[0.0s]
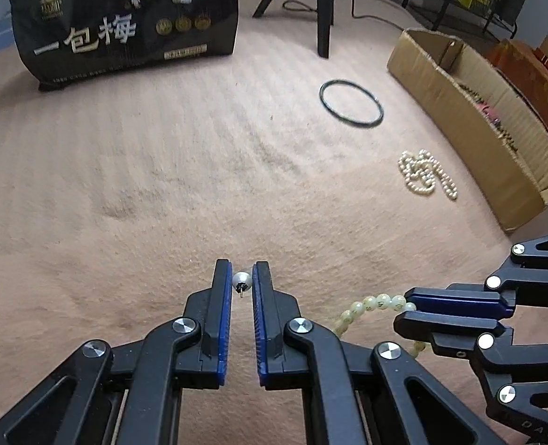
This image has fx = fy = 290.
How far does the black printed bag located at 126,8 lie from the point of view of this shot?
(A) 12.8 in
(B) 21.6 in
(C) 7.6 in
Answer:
(C)
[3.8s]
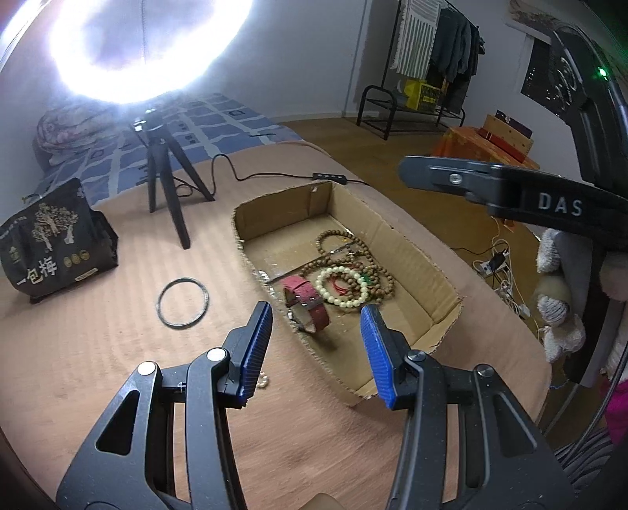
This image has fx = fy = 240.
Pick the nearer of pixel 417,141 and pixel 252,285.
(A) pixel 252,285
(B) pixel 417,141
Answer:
(A)
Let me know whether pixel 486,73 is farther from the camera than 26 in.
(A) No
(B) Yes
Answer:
(B)
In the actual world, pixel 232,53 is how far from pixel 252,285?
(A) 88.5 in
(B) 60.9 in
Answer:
(B)
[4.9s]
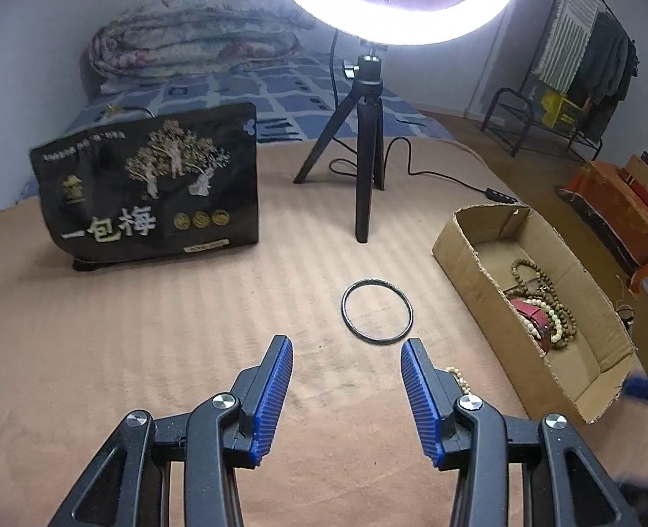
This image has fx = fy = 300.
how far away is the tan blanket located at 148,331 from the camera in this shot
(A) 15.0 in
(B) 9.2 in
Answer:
(B)
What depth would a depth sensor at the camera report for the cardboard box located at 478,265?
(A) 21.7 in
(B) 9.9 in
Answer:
(B)
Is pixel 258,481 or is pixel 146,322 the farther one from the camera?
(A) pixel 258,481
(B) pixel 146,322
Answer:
(B)
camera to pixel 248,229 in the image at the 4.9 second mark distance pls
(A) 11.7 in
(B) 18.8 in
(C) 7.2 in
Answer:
(A)
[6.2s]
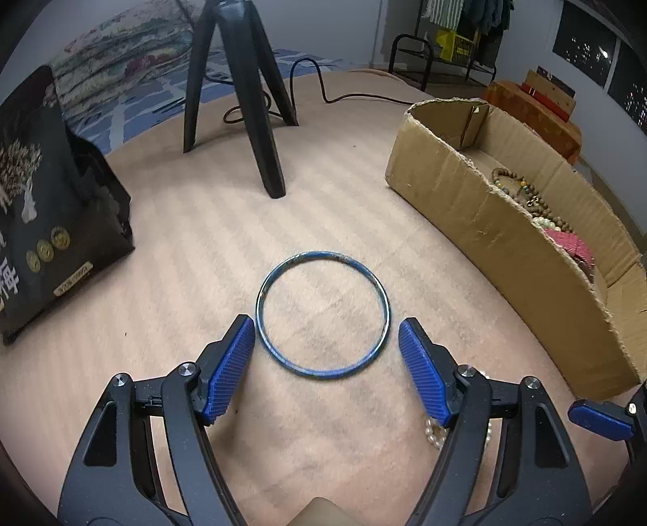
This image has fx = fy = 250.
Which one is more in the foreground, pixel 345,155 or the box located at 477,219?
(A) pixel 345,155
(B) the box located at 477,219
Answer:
(B)
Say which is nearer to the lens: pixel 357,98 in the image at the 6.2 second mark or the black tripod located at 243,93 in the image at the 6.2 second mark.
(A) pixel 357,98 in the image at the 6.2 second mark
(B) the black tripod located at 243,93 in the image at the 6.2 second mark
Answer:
(B)
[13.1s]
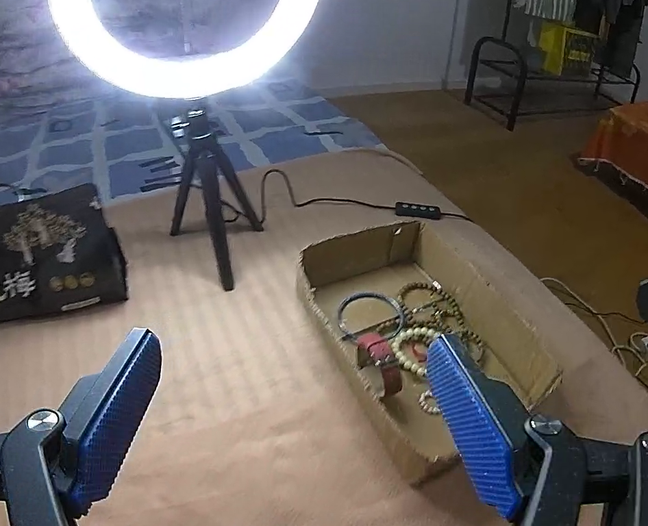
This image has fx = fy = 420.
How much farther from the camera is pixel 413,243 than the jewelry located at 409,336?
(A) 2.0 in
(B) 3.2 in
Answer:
(B)
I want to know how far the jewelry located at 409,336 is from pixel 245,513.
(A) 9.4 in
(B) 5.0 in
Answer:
(A)
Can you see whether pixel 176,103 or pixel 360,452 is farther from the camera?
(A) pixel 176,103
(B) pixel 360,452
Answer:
(A)
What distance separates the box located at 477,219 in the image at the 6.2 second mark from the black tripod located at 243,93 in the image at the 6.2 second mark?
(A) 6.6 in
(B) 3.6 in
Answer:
(A)
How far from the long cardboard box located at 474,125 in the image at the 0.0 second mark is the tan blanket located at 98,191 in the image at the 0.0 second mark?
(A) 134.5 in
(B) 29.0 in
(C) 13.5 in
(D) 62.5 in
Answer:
(C)
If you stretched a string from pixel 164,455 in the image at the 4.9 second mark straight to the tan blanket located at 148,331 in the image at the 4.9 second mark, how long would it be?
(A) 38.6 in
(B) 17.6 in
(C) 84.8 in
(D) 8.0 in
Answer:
(D)
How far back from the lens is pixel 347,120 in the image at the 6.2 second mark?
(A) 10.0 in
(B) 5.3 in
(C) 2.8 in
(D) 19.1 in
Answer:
(A)
